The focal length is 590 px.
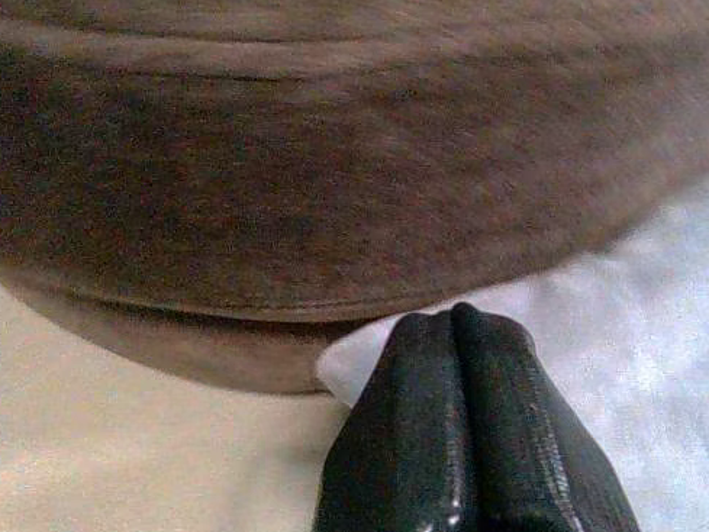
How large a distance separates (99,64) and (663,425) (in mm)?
142

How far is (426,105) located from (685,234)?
101 mm

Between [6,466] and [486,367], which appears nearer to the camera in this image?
[486,367]

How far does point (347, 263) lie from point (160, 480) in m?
0.308

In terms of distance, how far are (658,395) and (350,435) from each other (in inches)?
3.72

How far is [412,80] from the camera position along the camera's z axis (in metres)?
0.117

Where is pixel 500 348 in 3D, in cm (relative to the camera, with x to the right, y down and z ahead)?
(1.9, 1.1, 7.3)

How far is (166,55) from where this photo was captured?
115 mm

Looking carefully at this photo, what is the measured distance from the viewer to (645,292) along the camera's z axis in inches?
6.05

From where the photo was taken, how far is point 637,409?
0.127 meters

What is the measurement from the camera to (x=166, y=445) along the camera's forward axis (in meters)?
0.418

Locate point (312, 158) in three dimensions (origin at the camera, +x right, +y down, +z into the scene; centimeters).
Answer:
(-0.9, -2.4, 13.2)

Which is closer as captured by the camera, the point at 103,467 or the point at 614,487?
the point at 614,487

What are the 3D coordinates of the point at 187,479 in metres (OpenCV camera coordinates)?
(-0.113, 0.146, 0.407)

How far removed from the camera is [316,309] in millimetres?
191

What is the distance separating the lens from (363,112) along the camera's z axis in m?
0.122

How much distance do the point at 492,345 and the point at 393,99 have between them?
0.064 m

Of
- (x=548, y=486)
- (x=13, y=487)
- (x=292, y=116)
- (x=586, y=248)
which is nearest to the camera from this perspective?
(x=548, y=486)

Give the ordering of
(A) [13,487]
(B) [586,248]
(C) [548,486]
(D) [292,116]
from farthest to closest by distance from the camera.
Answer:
(A) [13,487]
(B) [586,248]
(D) [292,116]
(C) [548,486]

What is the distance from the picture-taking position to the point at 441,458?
0.061 m

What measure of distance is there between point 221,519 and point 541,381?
0.377 meters

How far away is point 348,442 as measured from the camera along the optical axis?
6.7cm

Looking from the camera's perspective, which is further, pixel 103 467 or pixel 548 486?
pixel 103 467
